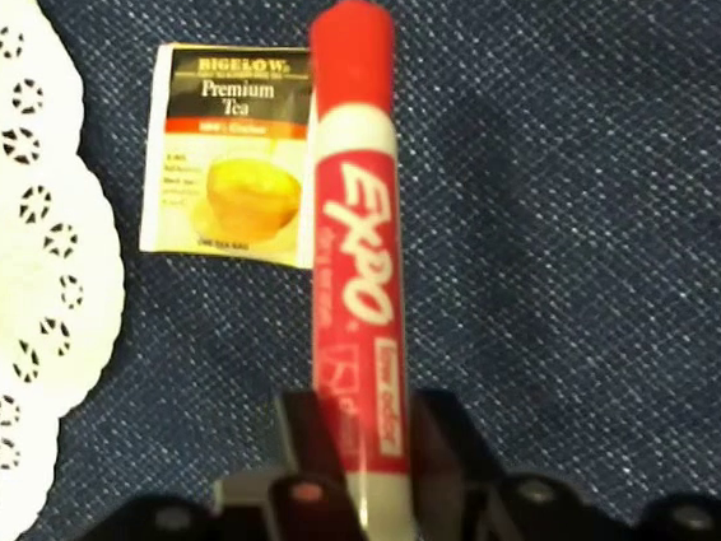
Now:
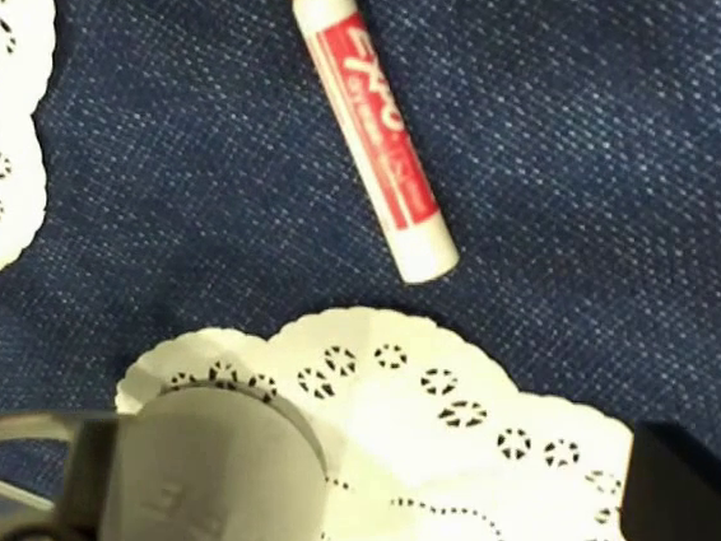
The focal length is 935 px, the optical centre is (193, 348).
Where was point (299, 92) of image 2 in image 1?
hidden
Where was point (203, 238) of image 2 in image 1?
out of view
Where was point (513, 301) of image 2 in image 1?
out of view
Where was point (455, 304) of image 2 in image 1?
out of view
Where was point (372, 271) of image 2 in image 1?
out of view
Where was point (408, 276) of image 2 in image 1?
out of view
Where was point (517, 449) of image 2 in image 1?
out of view
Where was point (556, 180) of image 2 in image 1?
out of view
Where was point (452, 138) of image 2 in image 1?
out of view
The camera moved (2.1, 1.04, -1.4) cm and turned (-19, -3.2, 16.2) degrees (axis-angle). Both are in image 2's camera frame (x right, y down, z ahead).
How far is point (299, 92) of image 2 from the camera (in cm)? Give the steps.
Match in image 1: hidden, so can't triangulate
Depth: about 28.1 cm
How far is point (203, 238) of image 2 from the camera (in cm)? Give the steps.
Match in image 1: out of view, so can't triangulate
Depth: about 31.6 cm
